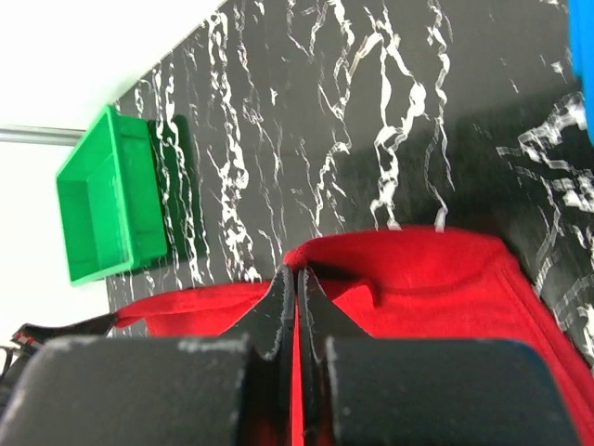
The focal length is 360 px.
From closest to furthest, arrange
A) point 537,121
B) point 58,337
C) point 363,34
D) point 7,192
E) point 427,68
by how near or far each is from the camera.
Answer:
point 537,121 < point 427,68 < point 363,34 < point 58,337 < point 7,192

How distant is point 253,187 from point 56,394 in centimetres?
37.9

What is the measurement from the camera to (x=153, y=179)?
565 mm

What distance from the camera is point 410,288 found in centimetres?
27.9

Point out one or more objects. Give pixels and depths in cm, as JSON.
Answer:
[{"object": "shirt", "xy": [418, 279], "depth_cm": 27.2}]

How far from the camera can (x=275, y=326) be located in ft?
0.285

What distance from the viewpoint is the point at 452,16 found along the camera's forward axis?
0.241 metres

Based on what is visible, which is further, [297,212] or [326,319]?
[297,212]

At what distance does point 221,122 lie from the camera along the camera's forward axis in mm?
438

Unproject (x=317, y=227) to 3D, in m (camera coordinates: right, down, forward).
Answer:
(0.016, 0.000, 0.343)

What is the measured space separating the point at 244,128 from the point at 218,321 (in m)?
0.238

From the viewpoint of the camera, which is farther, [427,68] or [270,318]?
[427,68]

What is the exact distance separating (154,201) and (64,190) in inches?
14.44

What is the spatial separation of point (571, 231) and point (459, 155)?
0.080 m

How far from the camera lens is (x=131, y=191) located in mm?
530

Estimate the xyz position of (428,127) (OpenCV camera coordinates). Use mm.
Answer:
(91, -71, 259)

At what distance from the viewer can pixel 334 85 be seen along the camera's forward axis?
0.315m

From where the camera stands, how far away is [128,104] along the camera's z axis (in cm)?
62.7
